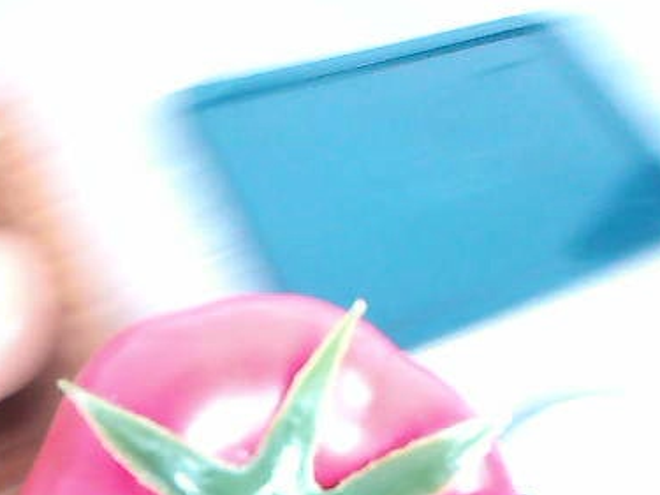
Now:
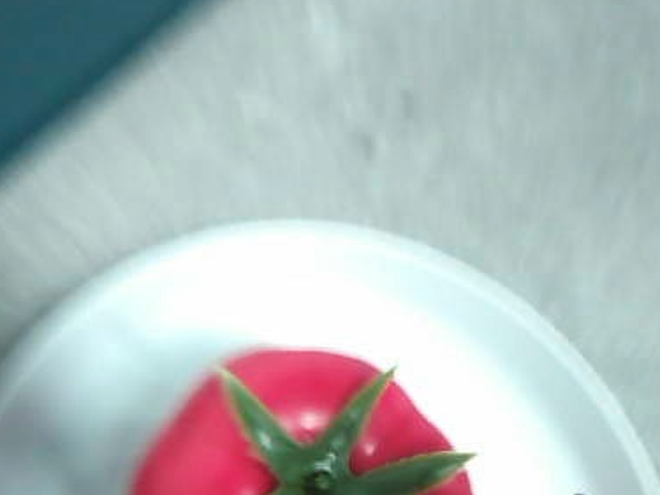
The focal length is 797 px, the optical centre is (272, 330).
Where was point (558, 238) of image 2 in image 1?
out of view
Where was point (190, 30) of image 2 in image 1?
[631, 260]
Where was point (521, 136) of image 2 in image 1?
out of view
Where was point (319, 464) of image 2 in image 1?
moved
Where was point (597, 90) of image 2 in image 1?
out of view
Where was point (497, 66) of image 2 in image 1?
out of view
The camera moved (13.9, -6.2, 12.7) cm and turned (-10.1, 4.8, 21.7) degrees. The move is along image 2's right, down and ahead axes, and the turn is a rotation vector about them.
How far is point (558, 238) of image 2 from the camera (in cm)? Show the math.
In image 1: out of view, so can't triangulate
Depth: about 26.8 cm
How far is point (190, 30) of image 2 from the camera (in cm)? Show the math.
In image 1: (631, 260)
Lens distortion: small
Without the rotation = (631, 260) rotated by (10.1, -4.8, -21.7) degrees = (491, 3)
Shift in x = 491 - 190 = 301 px
Pixels from centre = 491 - 272 = 219 px
Depth = (focal length * move right - pixels from centre * move ahead) / shift = (797 * 13.9 - 219 * 12.7) / 301 = (11078.3 - 2781.3) / 301 = 8297 / 301 = 27.6 cm
